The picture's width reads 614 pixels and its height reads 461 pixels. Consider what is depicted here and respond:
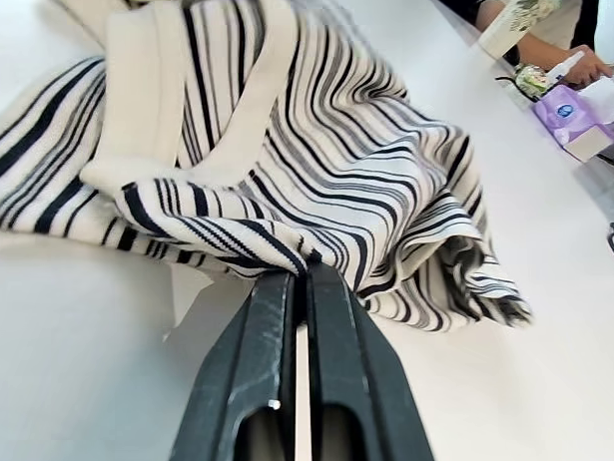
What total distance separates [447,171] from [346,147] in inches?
2.30

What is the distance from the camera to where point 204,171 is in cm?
13.1

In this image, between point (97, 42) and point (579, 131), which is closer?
point (97, 42)

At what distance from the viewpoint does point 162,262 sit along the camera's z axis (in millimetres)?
108

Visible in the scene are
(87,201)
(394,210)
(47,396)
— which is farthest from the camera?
(394,210)

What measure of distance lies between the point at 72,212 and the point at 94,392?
0.191 ft

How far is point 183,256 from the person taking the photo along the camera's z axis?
0.111 metres

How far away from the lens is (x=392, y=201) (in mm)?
145

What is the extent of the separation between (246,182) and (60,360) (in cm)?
9.2

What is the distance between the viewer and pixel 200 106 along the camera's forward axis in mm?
137

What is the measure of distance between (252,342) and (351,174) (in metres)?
0.117

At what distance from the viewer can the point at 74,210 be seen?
0.332 ft

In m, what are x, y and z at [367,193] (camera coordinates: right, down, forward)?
(0.030, -0.018, 0.150)

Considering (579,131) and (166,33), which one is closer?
(166,33)

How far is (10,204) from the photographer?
96 mm

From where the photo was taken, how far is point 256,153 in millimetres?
149

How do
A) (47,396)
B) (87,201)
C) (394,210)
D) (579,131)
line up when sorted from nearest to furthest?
1. (47,396)
2. (87,201)
3. (394,210)
4. (579,131)

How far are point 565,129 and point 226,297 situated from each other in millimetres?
724

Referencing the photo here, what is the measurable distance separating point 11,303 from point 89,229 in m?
0.030

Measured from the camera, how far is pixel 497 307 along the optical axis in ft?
0.501

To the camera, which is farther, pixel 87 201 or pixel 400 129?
pixel 400 129

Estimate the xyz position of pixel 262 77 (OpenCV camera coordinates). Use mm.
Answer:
(-22, -74, 153)

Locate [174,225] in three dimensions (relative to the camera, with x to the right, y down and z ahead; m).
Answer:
(-0.042, -0.002, 0.097)
